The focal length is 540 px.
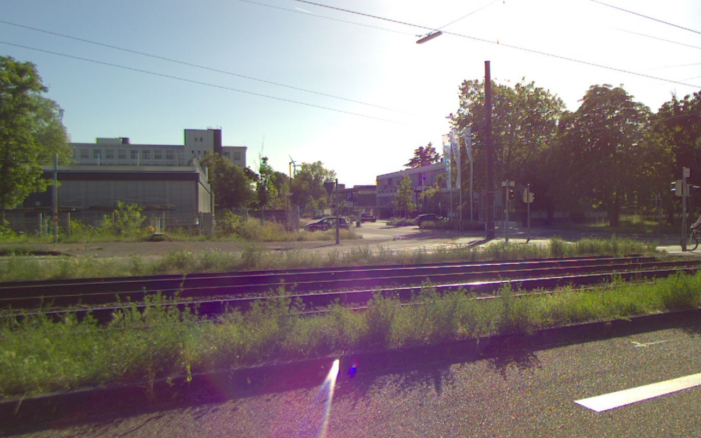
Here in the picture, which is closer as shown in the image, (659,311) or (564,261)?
(659,311)

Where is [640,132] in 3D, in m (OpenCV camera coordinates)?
(25.78, -7.35, 44.99)

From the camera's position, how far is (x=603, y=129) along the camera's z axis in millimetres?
43546

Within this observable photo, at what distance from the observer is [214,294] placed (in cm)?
895

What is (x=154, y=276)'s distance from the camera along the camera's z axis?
11.6m

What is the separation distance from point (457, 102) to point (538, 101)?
1040cm

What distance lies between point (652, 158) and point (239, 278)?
156ft

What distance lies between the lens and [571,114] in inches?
1832

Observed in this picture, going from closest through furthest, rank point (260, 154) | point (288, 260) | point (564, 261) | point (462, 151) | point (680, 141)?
point (288, 260)
point (564, 261)
point (260, 154)
point (680, 141)
point (462, 151)

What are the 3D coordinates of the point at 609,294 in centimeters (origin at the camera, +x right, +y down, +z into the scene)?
(354, 99, 701)

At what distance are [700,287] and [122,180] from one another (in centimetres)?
4381

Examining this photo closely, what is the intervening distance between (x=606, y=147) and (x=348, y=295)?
41.0 meters

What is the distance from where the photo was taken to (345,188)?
119 feet

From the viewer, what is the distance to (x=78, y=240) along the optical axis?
786 inches

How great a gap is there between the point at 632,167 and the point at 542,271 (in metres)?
39.9

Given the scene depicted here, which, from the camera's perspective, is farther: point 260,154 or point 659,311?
point 260,154

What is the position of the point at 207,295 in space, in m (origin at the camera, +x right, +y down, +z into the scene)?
(-2.28, 1.18, 8.97)

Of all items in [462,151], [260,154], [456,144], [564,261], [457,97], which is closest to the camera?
[564,261]

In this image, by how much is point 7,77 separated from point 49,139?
68.3 m

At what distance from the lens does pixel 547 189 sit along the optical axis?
4808cm

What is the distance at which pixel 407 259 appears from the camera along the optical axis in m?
14.1

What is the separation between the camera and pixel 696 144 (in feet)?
134
